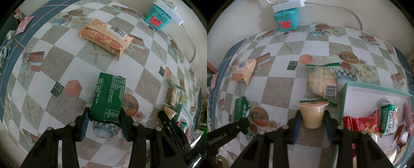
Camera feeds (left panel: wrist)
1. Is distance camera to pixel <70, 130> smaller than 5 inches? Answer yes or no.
Yes.
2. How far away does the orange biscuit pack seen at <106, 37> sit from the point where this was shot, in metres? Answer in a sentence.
The orange biscuit pack seen at <106, 37> appears at a camera distance of 0.124 metres.
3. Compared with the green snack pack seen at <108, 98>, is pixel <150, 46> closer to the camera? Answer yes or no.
No.
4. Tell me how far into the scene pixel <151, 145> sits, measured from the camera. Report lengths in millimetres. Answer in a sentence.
The estimated depth of pixel <151, 145> from the camera is 56 millimetres.
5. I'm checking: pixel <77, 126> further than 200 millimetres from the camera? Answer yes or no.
No.
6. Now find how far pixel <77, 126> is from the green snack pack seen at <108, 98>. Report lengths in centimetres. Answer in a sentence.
Taking depth into account, the green snack pack seen at <108, 98> and pixel <77, 126> are 5.8 centimetres apart.
